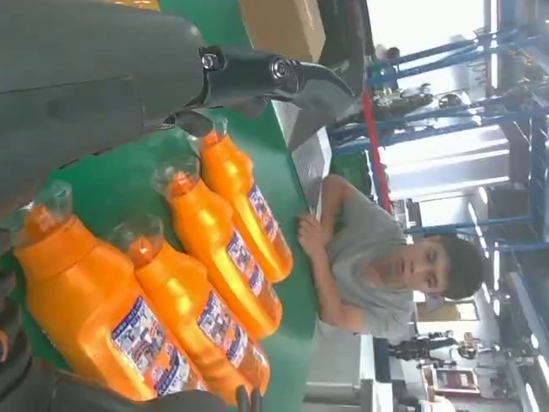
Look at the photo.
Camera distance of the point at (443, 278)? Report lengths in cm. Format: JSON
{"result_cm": 88.1}

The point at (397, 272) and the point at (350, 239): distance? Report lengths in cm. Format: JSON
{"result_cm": 17.8}

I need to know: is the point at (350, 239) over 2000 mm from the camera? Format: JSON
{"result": false}

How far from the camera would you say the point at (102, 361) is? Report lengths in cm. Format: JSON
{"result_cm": 24.1}

